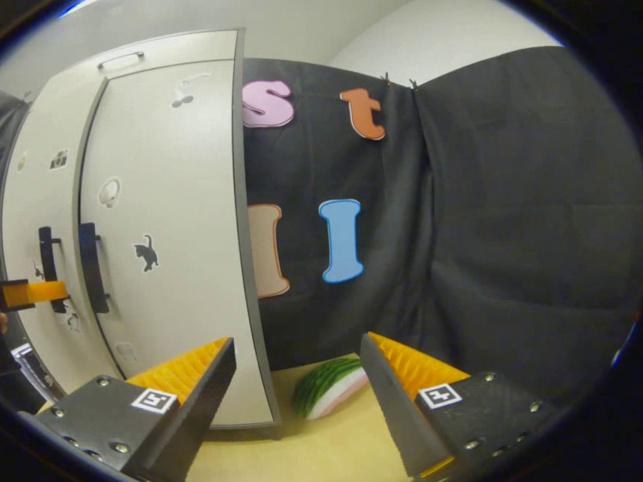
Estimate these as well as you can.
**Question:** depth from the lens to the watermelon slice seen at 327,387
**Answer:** 21.1 in.

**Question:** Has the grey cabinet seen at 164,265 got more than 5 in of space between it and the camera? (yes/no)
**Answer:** Yes.

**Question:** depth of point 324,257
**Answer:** 28.0 in.

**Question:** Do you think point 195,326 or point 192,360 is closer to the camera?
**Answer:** Point 192,360.

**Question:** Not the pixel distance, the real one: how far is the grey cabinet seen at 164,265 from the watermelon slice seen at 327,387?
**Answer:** 21.1 in.

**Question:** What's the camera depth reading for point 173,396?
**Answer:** 2.4 in.

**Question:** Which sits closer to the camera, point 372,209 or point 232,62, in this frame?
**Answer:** Point 232,62.

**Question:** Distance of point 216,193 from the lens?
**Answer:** 11.4 in.

